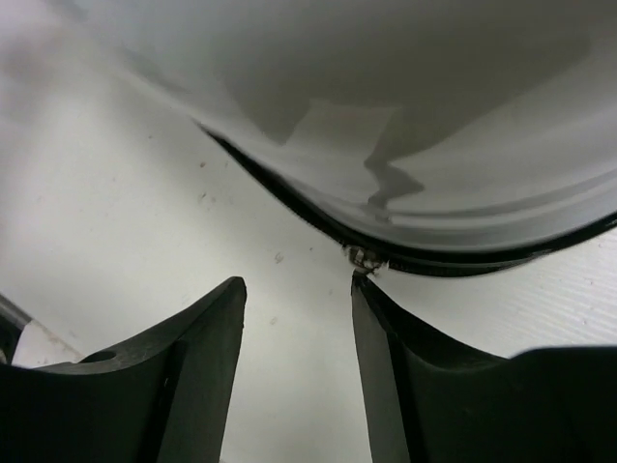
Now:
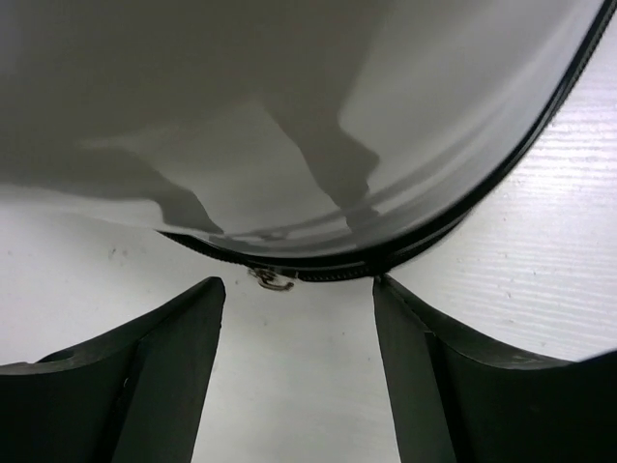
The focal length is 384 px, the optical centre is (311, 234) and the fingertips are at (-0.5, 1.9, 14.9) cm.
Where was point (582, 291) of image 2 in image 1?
out of view
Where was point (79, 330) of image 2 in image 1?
[162, 261]
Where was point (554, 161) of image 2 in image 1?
out of view
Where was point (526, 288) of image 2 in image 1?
[605, 319]
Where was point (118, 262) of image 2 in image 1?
[206, 207]
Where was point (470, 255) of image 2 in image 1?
[553, 274]
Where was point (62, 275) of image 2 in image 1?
[154, 208]
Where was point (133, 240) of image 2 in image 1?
[224, 189]
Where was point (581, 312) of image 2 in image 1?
out of view
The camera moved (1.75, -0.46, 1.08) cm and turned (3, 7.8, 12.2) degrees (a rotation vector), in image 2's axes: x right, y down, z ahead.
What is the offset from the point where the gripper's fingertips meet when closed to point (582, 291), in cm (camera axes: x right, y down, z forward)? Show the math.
In image 1: out of view, so can't triangulate
Depth: about 20.0 cm
Right of the camera: about 14.4 cm
Down from the camera: about 3.0 cm
From the fingertips = (right, down, depth) - fingertips = (14.4, 3.0, 20.0) - (-0.5, 1.9, 14.9) = (14.9, 1.1, 5.1) cm
Between the fingers? no
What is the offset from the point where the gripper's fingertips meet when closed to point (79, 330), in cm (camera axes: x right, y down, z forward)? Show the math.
In image 1: (162, 261)
Lens distortion: small, but the parallax is too slight for a reliable depth
Depth: about 29.5 cm
Right of the camera: about -18.1 cm
Down from the camera: about 7.4 cm
From the fingertips = (right, down, depth) - fingertips = (-18.1, 7.4, 29.5) - (-0.5, 1.9, 14.9) = (-17.6, 5.5, 14.6) cm
Between the fingers? no
